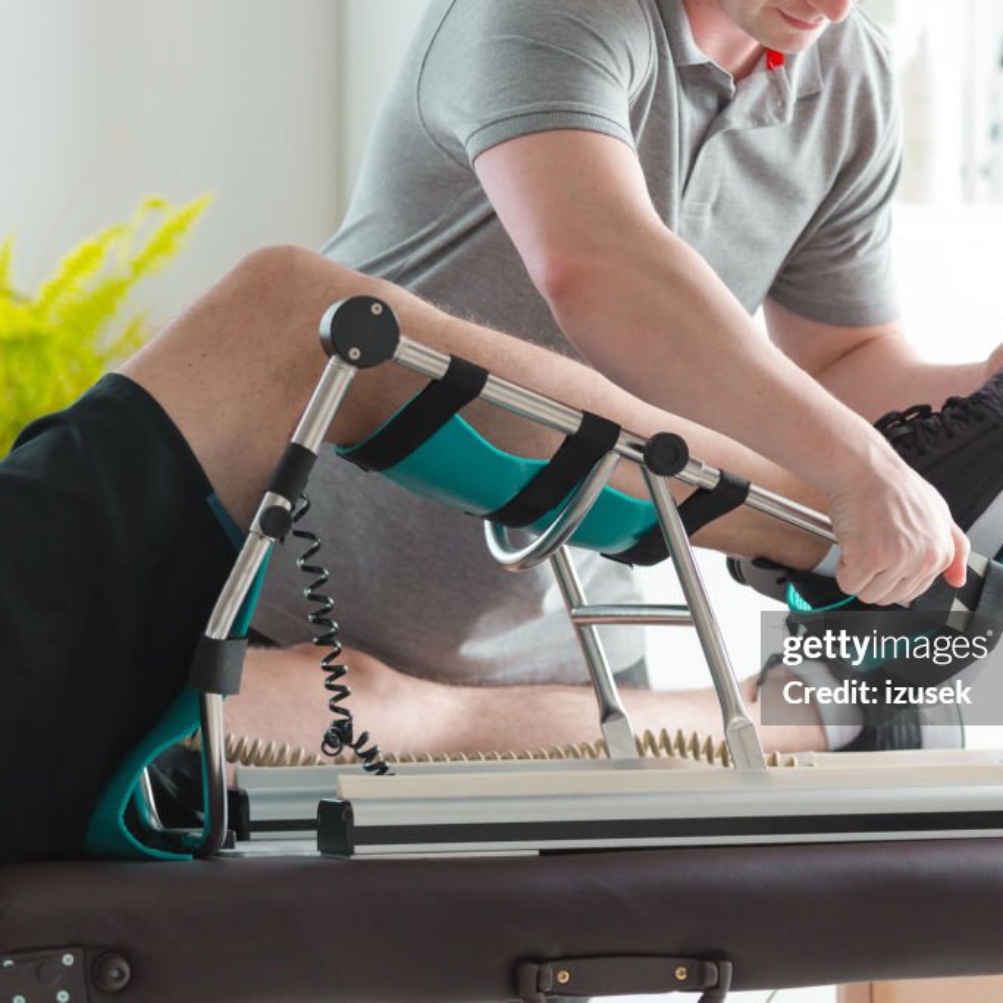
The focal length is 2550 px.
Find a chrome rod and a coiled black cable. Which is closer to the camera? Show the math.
Chrome rod: at (245, 580), depth ≈ 169.3 cm
Coiled black cable: at (334, 651), depth ≈ 187.5 cm
Depths: 169.3 < 187.5
Closer: chrome rod
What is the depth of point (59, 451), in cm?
173.8
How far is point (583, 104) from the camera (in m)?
2.01
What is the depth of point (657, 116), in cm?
224.7
